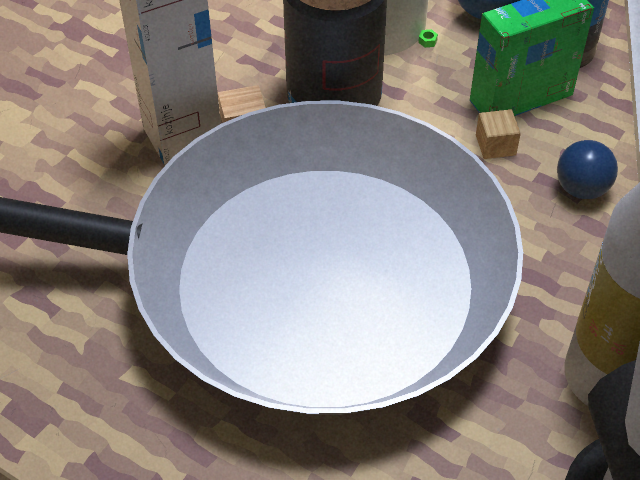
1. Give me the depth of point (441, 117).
31.5 in
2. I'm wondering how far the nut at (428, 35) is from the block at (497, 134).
5.2 in
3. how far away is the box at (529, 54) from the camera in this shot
29.7 in
